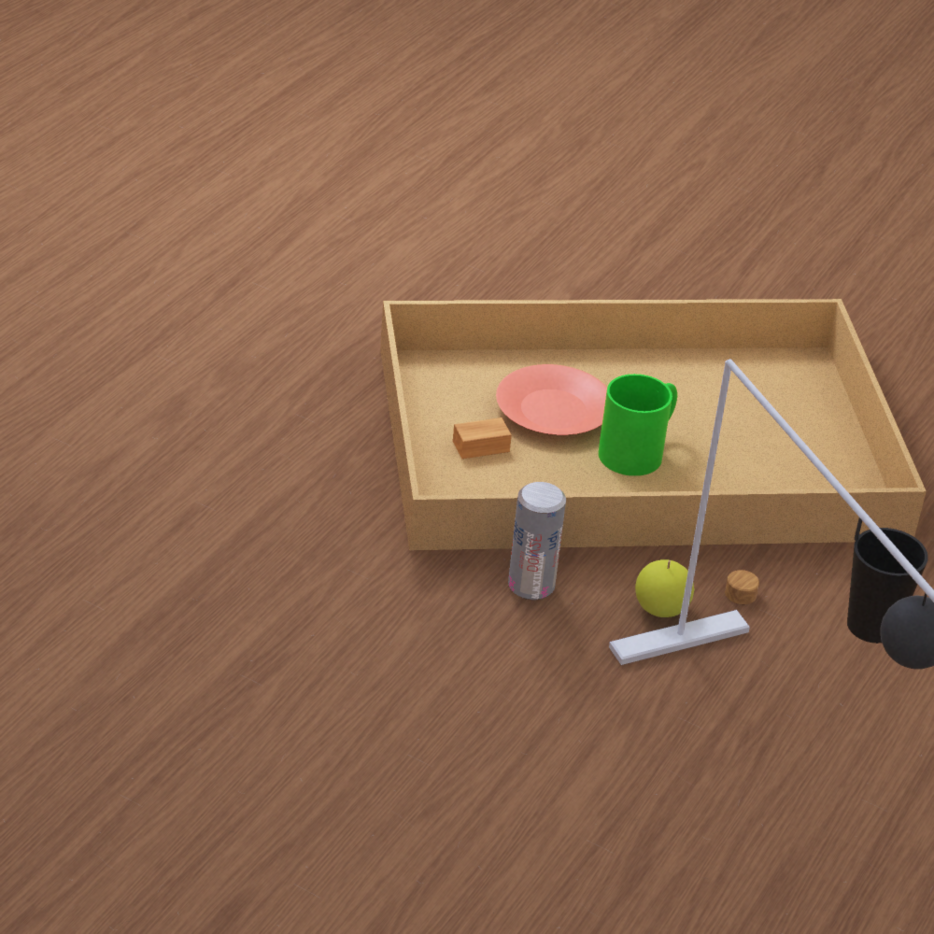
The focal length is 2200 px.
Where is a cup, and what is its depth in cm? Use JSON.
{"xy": [880, 580], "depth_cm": 201.2}
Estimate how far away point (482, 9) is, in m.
3.62
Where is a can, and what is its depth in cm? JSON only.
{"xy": [536, 540], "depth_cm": 241.1}
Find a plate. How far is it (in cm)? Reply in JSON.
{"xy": [553, 399], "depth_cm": 276.2}
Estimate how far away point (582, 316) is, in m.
2.83
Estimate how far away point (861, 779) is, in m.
2.29
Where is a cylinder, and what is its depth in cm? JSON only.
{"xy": [742, 587], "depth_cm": 247.9}
